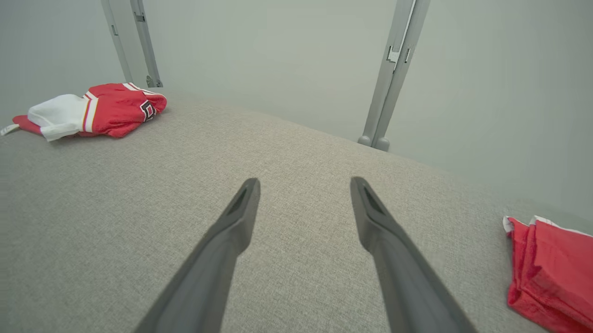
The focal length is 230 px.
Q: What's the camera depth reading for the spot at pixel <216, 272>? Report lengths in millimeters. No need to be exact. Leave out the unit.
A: 67
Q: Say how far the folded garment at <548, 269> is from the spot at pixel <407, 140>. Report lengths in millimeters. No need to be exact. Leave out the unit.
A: 541
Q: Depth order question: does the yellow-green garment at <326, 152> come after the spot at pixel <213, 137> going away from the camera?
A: yellow-green garment not found
